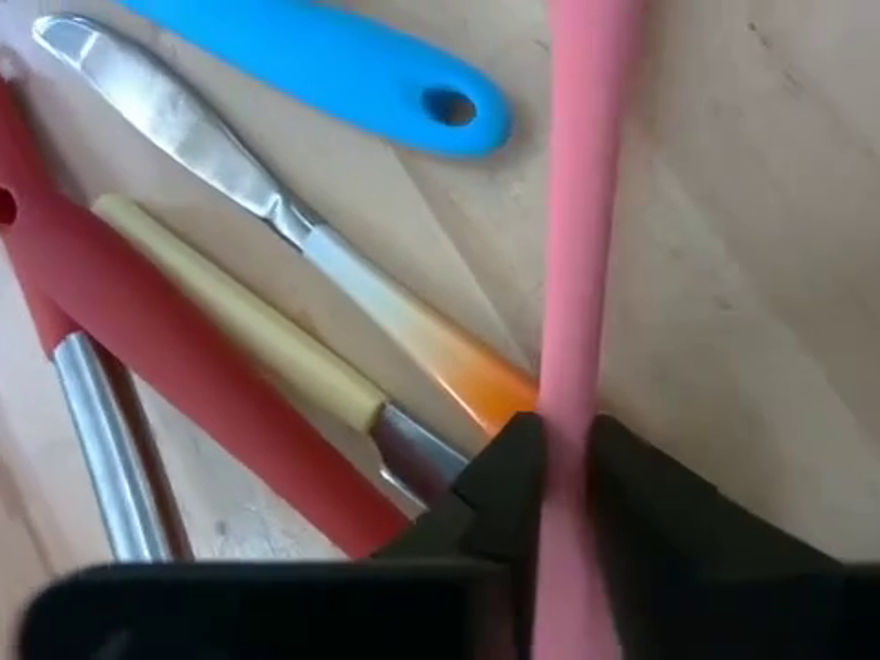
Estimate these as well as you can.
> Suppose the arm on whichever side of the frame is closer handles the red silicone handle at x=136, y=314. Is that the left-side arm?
yes
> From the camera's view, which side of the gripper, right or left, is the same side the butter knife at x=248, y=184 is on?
left
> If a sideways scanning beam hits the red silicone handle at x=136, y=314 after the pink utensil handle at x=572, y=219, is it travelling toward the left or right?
left
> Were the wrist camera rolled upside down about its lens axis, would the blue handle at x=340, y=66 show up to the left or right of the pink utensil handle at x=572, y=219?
right
